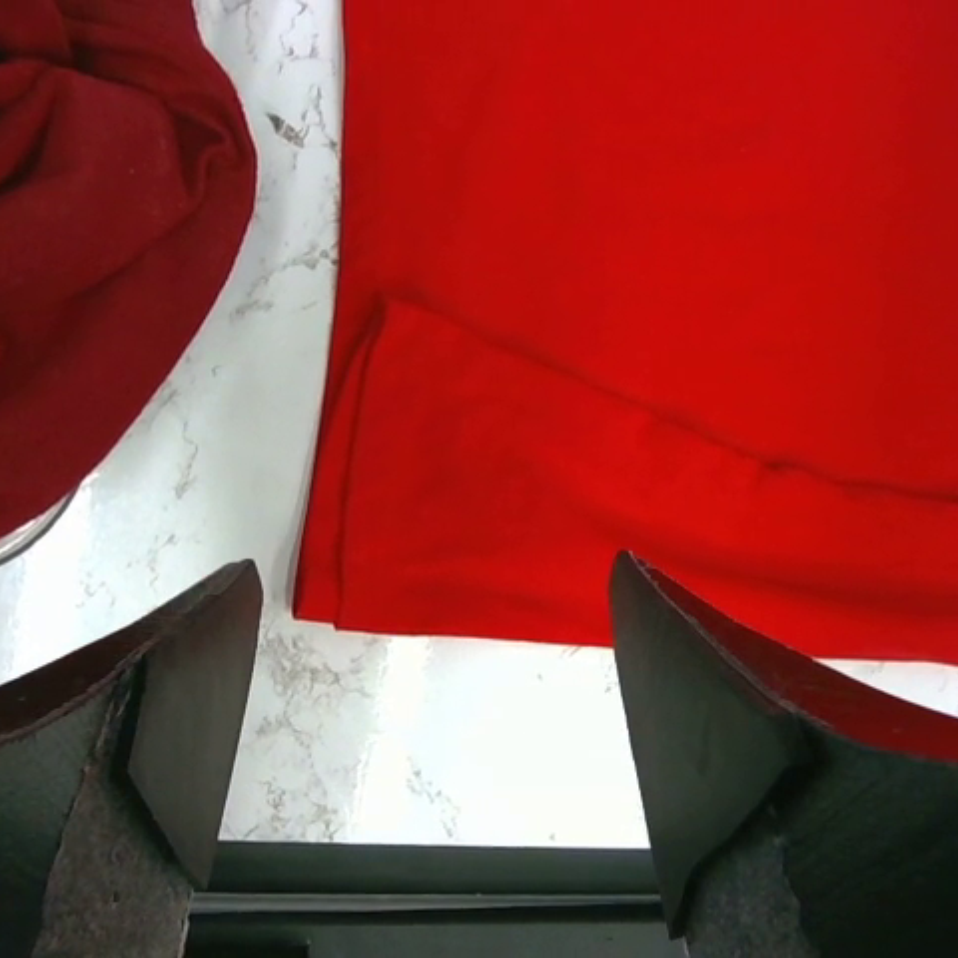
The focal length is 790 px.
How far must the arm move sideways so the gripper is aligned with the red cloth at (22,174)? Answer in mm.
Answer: 87 mm to the left
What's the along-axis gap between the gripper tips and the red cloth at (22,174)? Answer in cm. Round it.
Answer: ~8 cm
